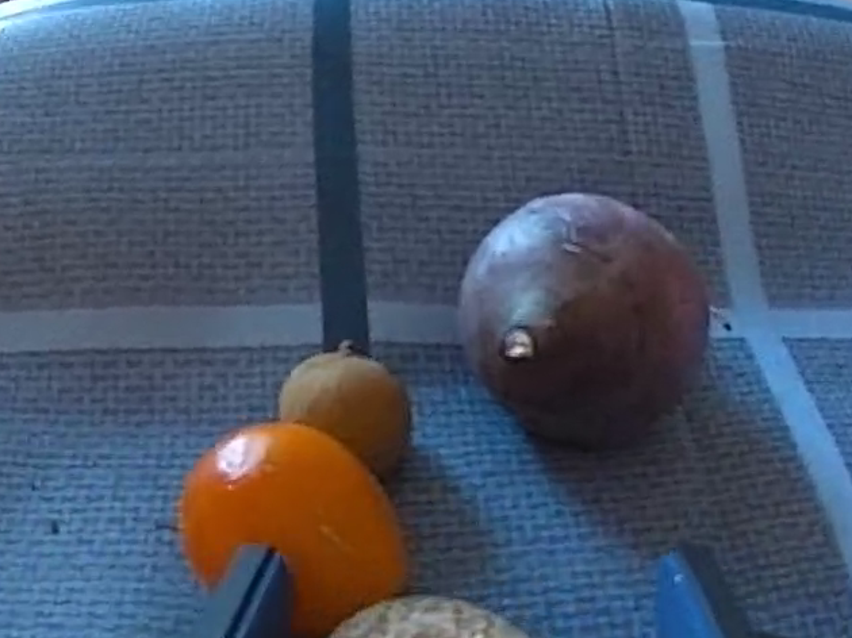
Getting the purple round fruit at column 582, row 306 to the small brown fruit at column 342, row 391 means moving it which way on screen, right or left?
Left
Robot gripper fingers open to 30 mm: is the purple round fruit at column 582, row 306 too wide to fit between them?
Yes
